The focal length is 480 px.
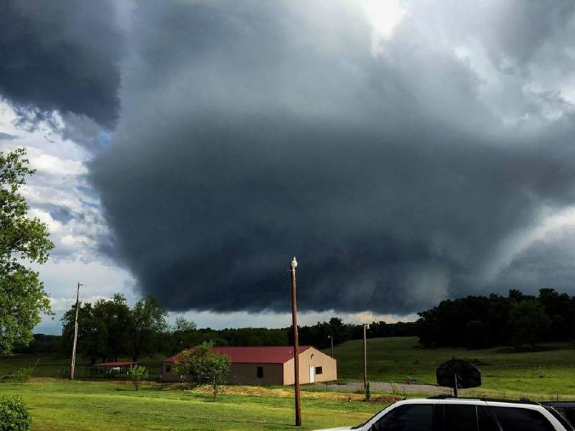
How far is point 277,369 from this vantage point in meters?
73.2

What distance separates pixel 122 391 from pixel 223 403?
21.0 m

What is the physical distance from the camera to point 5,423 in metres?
14.7

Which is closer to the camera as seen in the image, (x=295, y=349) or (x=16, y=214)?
(x=16, y=214)

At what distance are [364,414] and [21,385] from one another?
4827 centimetres

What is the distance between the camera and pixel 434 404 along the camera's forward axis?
353 inches

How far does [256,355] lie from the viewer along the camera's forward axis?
261ft

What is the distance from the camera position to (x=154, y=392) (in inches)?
2270

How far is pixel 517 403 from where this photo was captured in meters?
8.73

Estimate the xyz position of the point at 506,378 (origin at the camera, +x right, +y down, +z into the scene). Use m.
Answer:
(33.47, 25.00, 74.12)

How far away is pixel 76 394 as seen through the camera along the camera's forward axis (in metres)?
48.3

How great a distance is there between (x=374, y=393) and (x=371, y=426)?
45706 millimetres

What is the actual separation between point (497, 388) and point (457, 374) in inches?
2006

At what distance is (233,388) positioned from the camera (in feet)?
204

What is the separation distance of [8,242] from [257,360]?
193 feet

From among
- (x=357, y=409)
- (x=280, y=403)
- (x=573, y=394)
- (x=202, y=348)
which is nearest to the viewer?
(x=357, y=409)

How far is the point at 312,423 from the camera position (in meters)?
25.2

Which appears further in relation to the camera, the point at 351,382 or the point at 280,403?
the point at 351,382

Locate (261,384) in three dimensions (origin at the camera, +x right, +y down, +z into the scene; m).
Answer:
(-3.88, 25.73, 73.69)

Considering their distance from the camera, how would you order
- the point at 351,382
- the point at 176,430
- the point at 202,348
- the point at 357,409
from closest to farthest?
the point at 176,430 → the point at 357,409 → the point at 202,348 → the point at 351,382

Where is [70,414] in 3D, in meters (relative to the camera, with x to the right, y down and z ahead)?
(-12.26, 11.20, 27.33)

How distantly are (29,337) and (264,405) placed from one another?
23.1 m

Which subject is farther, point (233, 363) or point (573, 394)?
point (233, 363)
